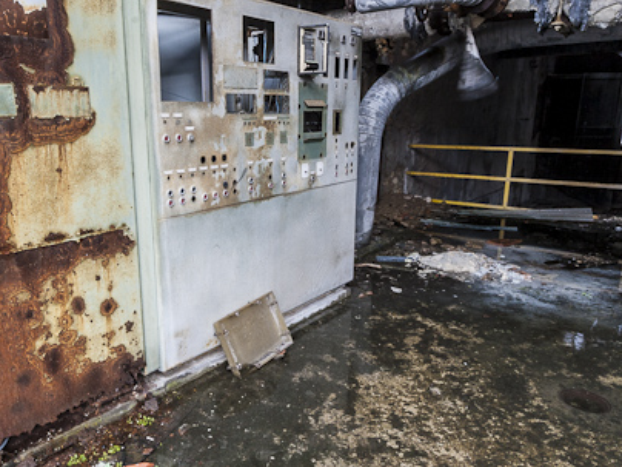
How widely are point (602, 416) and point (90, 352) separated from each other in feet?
8.83

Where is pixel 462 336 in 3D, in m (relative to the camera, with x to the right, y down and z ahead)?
(1.05, 0.74, 3.56)

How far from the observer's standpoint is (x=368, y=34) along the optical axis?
5050 millimetres

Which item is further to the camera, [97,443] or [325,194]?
[325,194]

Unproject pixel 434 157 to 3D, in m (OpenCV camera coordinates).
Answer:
(1.92, -1.20, 7.95)

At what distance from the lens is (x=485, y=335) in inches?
141

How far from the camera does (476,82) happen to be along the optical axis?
510cm

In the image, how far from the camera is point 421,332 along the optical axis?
360cm

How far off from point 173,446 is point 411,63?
4560 millimetres

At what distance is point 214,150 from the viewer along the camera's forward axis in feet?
8.83

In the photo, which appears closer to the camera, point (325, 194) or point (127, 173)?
point (127, 173)

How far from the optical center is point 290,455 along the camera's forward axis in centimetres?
225

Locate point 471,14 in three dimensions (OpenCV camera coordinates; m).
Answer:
(1.46, -2.04, 4.70)

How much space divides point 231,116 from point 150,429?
1775 millimetres

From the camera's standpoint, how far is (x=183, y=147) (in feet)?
8.21

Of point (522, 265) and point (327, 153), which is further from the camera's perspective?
point (522, 265)

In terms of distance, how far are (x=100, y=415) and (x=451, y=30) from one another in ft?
15.3

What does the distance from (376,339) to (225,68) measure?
2087mm

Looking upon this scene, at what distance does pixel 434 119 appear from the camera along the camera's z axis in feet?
25.3

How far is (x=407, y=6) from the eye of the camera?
14.5 feet

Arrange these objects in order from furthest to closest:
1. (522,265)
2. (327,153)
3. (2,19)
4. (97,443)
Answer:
(522,265) → (327,153) → (97,443) → (2,19)

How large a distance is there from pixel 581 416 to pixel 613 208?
359 inches

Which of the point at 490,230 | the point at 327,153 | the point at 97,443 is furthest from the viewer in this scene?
the point at 490,230
